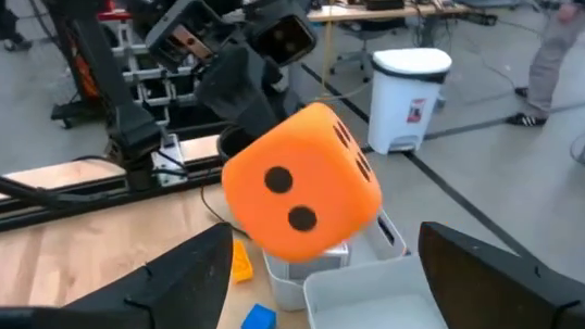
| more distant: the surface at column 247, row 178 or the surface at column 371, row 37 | The surface at column 371, row 37. |
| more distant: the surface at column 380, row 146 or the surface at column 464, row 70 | The surface at column 464, row 70. |
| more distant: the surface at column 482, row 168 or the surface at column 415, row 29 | The surface at column 415, row 29. |
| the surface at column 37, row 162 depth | 7 feet. |
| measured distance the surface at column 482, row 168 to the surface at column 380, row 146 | 2 feet. |
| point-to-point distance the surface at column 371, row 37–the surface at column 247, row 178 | 11 feet. |
